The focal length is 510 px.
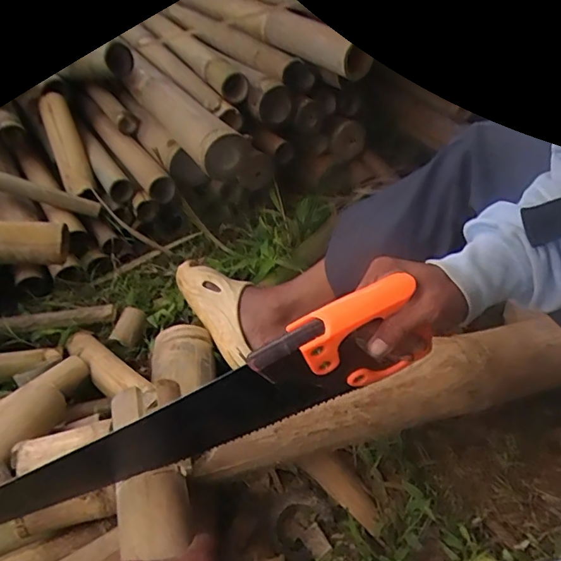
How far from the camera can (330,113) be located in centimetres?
105.9

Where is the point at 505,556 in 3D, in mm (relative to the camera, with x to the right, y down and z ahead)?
(242, 296, 542)

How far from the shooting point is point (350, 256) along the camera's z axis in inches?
27.52

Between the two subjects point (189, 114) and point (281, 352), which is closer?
point (281, 352)

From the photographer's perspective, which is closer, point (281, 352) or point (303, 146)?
point (281, 352)

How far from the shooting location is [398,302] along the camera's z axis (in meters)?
0.403

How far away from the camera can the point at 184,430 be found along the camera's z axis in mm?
428

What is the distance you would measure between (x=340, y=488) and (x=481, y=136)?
44.2cm

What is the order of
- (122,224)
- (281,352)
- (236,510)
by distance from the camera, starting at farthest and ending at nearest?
1. (122,224)
2. (236,510)
3. (281,352)

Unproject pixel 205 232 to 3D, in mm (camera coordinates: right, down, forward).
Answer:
(-147, -93, 989)

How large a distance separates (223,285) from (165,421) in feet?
1.243

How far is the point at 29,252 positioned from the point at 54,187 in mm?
331

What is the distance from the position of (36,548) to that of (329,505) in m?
0.309

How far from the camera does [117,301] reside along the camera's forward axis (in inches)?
34.21

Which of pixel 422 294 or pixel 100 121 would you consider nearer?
pixel 422 294

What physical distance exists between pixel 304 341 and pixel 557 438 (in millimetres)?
446

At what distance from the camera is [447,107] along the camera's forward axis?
40.15 inches

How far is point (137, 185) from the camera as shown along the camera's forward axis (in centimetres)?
96.6

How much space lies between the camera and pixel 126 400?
0.498 metres

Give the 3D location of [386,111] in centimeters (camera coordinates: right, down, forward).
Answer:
(23.9, -38.2, 114.1)

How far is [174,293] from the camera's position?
0.893 m

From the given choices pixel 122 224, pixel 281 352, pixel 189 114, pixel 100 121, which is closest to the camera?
pixel 281 352

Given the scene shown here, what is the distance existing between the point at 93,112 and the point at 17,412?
787 mm
